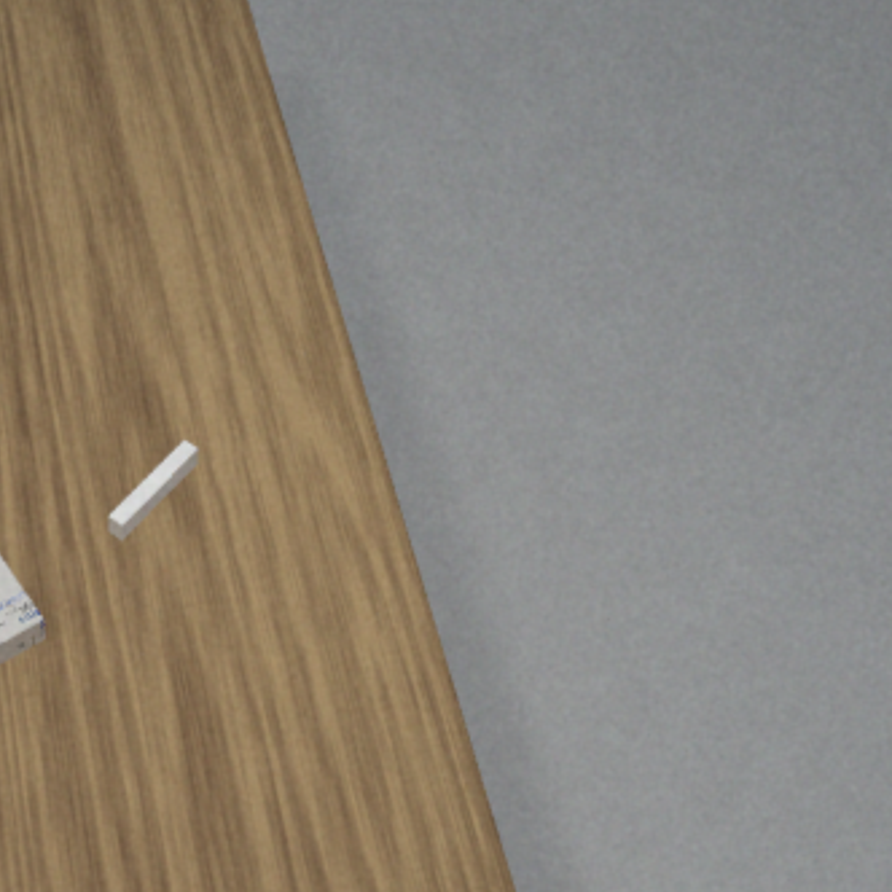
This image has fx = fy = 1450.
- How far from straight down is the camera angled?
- ~35 degrees
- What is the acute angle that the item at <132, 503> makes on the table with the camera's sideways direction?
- ~57 degrees
